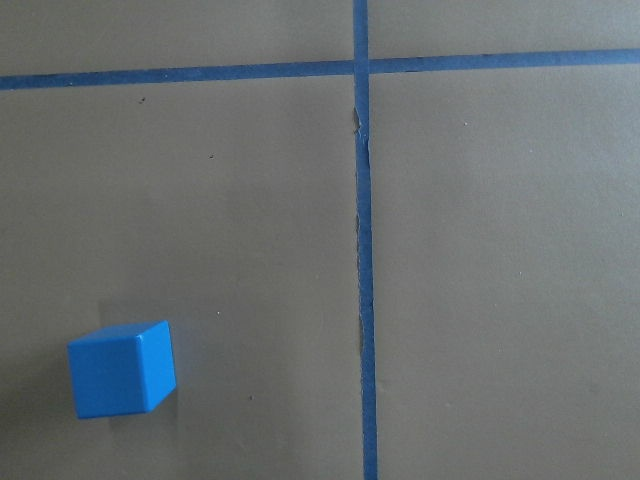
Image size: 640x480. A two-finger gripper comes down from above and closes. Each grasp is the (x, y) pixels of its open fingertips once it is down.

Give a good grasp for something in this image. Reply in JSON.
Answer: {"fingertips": [[123, 306], [136, 420]]}

